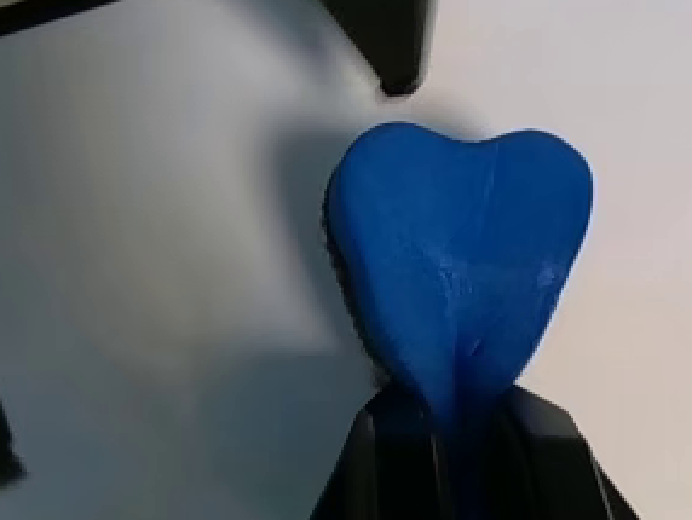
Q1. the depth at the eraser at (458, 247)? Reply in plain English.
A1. Close to 128 millimeters.

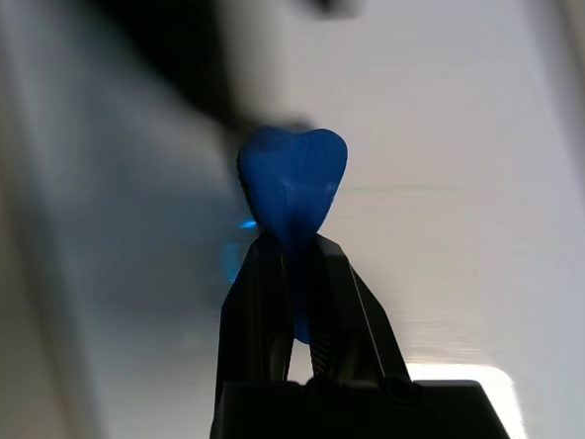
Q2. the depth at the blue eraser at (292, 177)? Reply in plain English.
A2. Close to 130 millimeters.

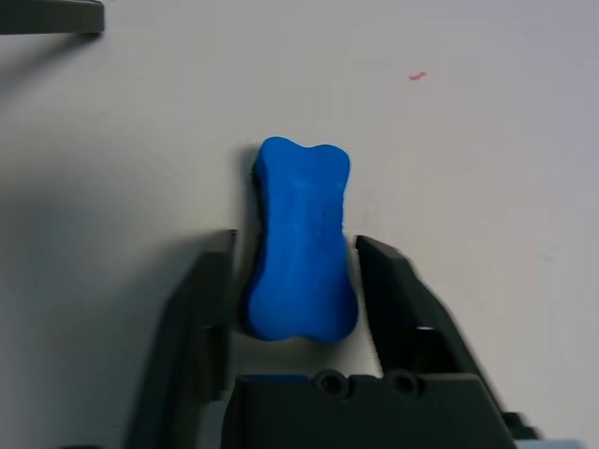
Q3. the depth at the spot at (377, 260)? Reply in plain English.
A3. Close to 116 millimeters.

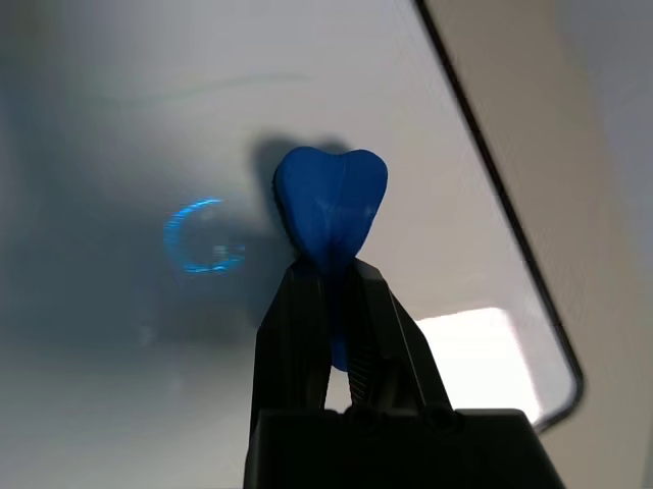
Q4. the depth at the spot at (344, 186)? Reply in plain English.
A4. Close to 133 millimeters.

